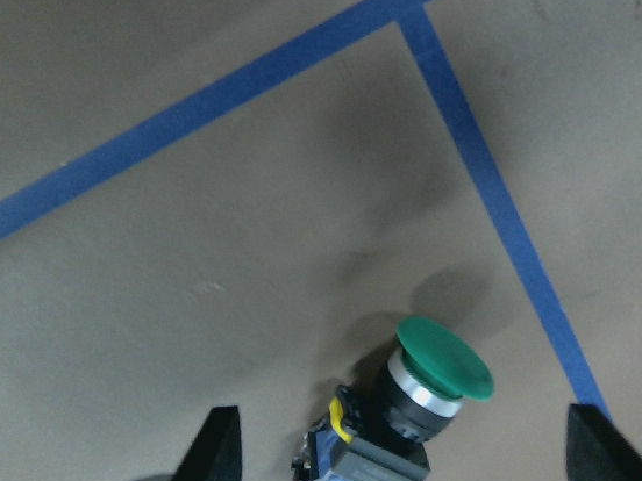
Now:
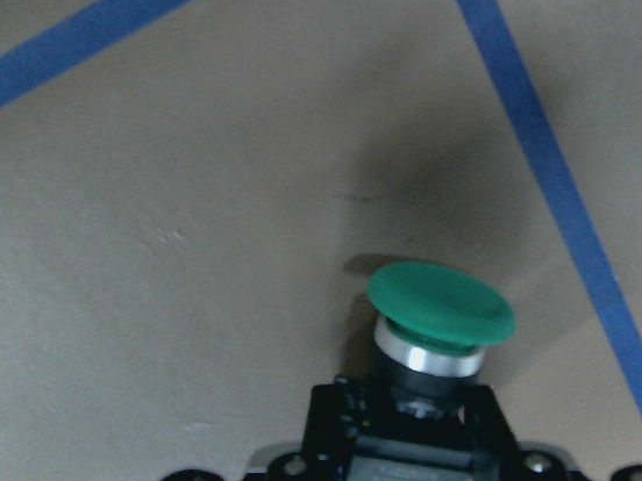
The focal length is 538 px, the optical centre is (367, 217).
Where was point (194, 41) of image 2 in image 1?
[233, 140]
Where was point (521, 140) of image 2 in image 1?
[484, 209]
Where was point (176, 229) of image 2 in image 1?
[216, 281]
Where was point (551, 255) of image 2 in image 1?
[507, 295]
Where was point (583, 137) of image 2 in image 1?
[532, 206]
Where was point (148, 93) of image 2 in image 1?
[197, 180]
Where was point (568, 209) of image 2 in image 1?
[520, 261]
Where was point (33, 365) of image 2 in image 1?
[102, 387]
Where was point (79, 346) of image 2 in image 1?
[139, 372]
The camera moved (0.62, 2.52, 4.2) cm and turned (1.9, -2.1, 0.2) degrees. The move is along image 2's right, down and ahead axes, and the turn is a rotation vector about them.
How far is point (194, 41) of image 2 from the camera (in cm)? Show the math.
Match in image 1: (233, 140)
Lens distortion: small
Without the rotation = (233, 140) rotated by (-1.9, 2.1, -0.2) degrees = (254, 159)
Disparity in y = 159 − 41 = 118 px
Pixels from centre = 159 − 217 = -58 px
Depth = (focal length × move down − pixels from centre × move ahead) / disparity = (538 × 2.52 − (-58) × 4.2) / 118 = (1355.76 − (-243.6)) / 118 = 1599.36 / 118 = 13.6 cm
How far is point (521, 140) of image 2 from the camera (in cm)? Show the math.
Match in image 1: (484, 209)
Lens distortion: small
Without the rotation = (484, 209) rotated by (-1.9, 2.1, -0.2) degrees = (505, 226)
Disparity in y = 226 − 140 = 86 px
Pixels from centre = 226 − 217 = 9 px
Depth = (focal length × move down − pixels from centre × move ahead) / disparity = (538 × 2.52 − 9 × 4.2) / 86 = (1355.76 − 37.8) / 86 = 1317.96 / 86 = 15.3 cm
